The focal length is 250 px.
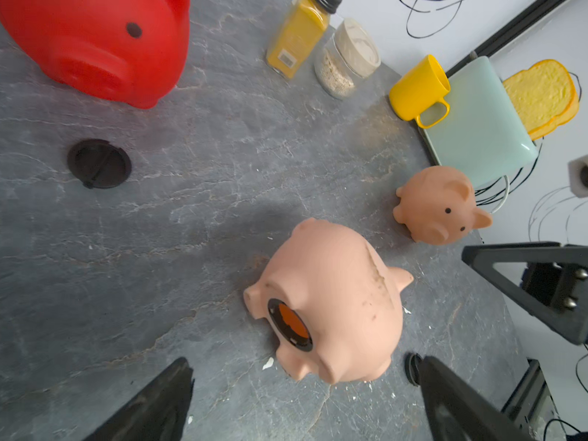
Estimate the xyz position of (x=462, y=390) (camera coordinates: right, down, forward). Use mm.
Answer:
(50, 47, 71)

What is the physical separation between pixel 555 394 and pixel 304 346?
2.441ft

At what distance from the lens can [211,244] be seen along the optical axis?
215 millimetres

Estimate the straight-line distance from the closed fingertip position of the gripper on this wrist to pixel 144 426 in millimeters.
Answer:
52

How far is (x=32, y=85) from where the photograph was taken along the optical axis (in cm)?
18.1

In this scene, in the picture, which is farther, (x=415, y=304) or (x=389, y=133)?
(x=389, y=133)

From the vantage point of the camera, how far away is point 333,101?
406mm

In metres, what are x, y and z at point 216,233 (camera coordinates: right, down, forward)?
(-0.068, 0.011, 0.220)

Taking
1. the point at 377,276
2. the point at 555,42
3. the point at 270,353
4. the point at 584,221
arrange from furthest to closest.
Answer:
the point at 555,42 > the point at 584,221 > the point at 270,353 > the point at 377,276

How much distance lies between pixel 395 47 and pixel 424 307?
58.6cm

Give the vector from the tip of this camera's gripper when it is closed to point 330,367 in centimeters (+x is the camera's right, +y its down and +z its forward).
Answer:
(1.8, 3.4, 5.6)

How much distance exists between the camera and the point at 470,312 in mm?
444

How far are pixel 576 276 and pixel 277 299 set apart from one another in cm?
21.5

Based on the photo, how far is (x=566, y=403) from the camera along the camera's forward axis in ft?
1.686

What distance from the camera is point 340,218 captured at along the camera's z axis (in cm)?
32.1

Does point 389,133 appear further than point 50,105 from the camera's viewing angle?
Yes

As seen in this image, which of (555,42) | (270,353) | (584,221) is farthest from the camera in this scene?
(555,42)

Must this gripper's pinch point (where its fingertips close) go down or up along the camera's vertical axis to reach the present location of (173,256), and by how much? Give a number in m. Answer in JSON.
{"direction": "up", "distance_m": 0.025}

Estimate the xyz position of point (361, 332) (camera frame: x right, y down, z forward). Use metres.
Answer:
(0.043, 0.066, 0.153)

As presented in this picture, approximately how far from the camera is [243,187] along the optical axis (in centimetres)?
25.2

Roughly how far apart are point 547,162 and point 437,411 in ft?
2.426

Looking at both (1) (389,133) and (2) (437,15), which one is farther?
(2) (437,15)

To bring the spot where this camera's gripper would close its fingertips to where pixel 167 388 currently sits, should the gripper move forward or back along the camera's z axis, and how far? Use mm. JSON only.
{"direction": "back", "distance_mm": 18}

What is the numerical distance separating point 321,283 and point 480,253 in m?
0.150

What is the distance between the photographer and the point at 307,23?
0.937 feet

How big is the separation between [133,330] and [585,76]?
88.6 cm

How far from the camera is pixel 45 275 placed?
0.153 metres
